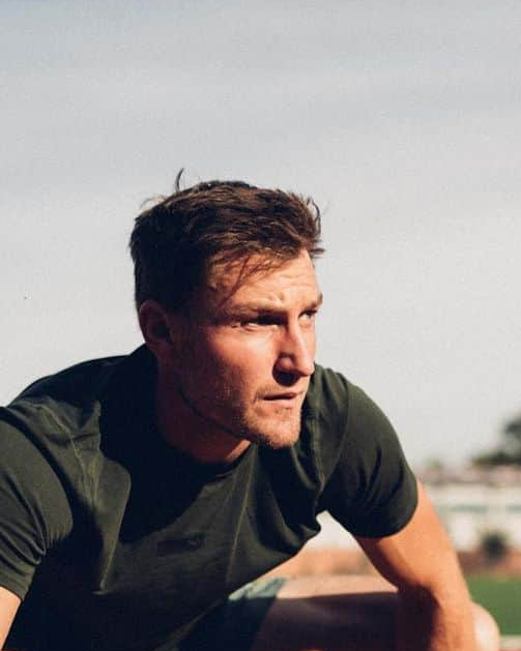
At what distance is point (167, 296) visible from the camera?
3018 millimetres

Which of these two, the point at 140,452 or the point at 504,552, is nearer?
the point at 140,452

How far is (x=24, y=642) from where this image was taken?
3.35 meters

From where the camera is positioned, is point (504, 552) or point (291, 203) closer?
point (291, 203)

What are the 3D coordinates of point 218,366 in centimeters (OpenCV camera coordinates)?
(-9, 9, 290)

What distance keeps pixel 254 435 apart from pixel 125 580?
0.50 metres

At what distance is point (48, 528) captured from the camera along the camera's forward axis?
2.74 meters

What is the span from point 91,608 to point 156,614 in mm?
182

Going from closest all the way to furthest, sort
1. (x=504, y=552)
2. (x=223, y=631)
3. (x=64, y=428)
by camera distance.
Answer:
(x=64, y=428), (x=223, y=631), (x=504, y=552)

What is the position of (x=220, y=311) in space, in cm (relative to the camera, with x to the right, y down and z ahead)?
(-9, -3, 291)

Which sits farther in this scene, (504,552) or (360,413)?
(504,552)

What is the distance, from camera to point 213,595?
3351 mm

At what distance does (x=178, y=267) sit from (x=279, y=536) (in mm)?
785

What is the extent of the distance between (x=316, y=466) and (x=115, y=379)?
52 cm

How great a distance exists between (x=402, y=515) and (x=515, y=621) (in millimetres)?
16727

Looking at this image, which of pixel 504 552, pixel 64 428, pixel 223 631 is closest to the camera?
pixel 64 428

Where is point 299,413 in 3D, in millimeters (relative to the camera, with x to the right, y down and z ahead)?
(90, 202, 3049)

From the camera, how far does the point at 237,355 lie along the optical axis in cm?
288

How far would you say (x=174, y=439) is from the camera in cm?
312

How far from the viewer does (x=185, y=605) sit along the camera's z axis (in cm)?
331

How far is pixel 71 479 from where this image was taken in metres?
2.84

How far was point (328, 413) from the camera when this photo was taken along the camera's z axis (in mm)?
3201

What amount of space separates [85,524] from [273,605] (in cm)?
110
